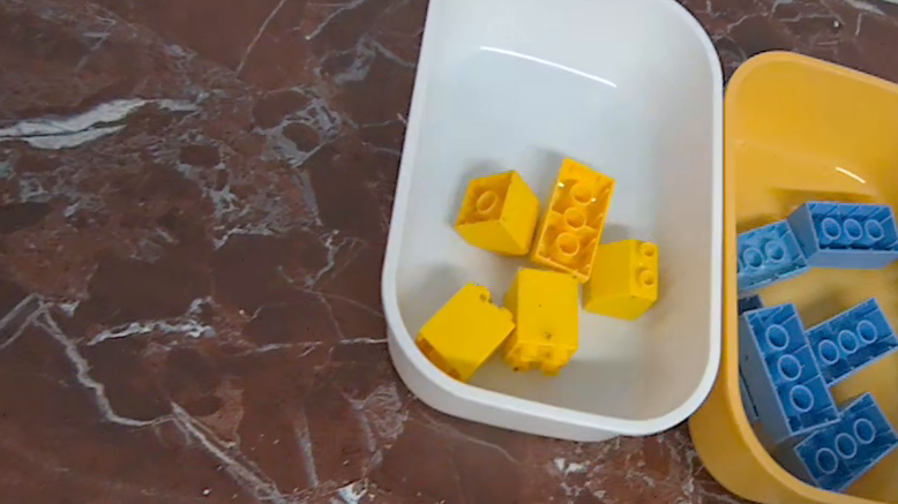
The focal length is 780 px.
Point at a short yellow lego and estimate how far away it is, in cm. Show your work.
Pixel: (500, 212)
Endpoints: (487, 250), (514, 171)
Size in pixels = sqrt((514 - 487)^2 + (250 - 171)^2) = 83 px
Physical size ≈ 4.2 cm
Distance = focal length * physical size / size in pixels = 780 * 4.2 / 83 = 39.5 cm
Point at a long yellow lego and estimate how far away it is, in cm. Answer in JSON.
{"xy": [569, 237], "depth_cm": 42.0}
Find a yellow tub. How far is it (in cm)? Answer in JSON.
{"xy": [830, 135], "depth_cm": 48.8}
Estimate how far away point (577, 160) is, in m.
0.46
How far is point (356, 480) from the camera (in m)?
0.38
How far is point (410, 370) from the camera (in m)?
0.38
